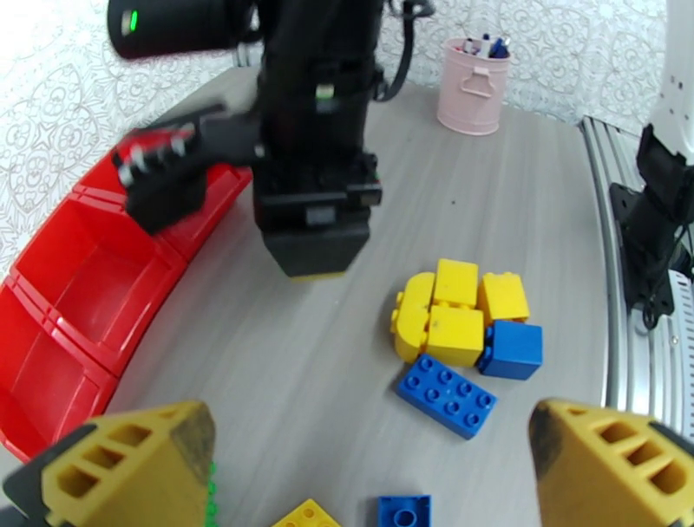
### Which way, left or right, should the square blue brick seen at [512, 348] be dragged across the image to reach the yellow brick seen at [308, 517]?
left

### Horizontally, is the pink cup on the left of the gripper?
No

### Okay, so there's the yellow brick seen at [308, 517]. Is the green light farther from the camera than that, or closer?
closer

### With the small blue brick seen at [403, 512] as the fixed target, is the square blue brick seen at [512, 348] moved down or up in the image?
down

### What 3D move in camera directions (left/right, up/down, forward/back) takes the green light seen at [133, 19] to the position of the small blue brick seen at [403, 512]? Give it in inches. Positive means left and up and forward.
(-4.7, -10.0, 3.0)

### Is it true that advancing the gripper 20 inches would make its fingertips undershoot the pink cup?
No

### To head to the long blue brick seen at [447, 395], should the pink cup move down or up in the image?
down

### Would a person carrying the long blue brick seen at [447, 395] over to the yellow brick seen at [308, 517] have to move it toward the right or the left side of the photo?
left

